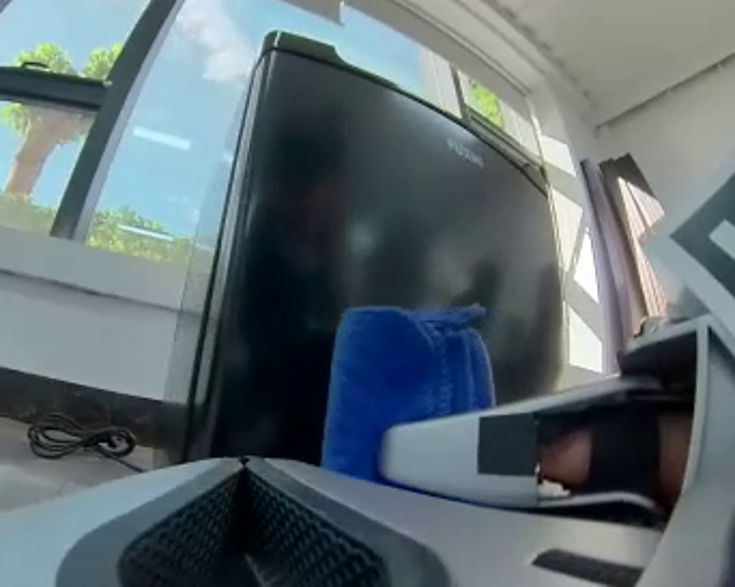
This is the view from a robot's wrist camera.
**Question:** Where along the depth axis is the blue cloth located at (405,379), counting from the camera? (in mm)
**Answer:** I'd say 156 millimetres.

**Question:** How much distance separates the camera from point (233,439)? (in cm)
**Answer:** Roughly 16.6 centimetres from the viewpoint.

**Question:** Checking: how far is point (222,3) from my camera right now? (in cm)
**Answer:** The depth is 121.6 centimetres.

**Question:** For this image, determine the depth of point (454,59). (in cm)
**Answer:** It's 204.0 centimetres away.

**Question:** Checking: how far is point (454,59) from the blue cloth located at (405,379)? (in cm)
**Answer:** That's roughly 254.9 centimetres.

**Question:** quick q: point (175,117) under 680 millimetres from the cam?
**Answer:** Nope

